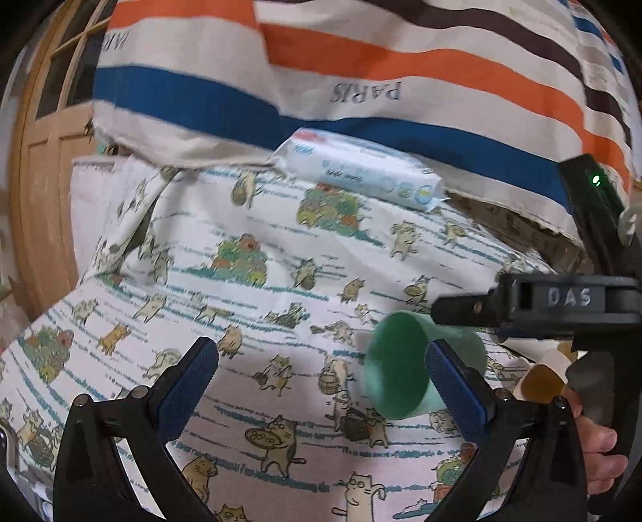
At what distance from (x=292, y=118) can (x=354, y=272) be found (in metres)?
0.240

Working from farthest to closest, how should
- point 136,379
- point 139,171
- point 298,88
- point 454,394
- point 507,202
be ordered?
point 507,202
point 298,88
point 139,171
point 136,379
point 454,394

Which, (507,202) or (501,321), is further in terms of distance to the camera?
(507,202)

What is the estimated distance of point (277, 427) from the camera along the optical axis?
0.156 meters

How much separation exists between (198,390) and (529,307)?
141 mm

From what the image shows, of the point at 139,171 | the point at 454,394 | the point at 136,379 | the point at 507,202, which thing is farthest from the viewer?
the point at 507,202

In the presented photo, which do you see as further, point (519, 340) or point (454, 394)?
point (519, 340)

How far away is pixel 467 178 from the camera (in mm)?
325

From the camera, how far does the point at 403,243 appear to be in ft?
0.973

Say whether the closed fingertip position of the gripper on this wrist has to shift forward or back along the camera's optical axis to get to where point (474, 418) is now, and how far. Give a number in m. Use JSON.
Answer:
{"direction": "back", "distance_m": 0.072}

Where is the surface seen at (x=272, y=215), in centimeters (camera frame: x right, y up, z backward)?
(-5.4, 6.0, -27.3)

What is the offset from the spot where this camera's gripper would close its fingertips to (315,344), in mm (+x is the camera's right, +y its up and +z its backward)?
(-4, -45, -119)

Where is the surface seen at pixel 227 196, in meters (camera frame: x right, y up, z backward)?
(-0.107, 0.083, -0.263)

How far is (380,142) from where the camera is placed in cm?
33.6

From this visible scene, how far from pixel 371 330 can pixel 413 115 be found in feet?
1.028

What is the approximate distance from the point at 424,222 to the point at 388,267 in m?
0.074

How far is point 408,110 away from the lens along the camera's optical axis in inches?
11.57

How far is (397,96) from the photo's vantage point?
0.285m

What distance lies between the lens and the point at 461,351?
0.162 metres

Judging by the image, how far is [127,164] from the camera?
23.6 centimetres

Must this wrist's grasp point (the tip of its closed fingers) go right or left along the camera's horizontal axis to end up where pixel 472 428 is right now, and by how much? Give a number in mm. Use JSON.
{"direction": "right", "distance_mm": 51}

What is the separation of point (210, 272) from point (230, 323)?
0.295 ft

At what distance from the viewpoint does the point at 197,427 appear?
0.134m

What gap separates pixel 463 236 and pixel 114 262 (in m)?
0.471

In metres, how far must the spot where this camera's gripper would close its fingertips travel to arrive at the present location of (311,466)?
0.103

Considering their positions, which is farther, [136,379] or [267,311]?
[267,311]

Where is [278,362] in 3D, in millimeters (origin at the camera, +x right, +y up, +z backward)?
(-39, -89, -218)
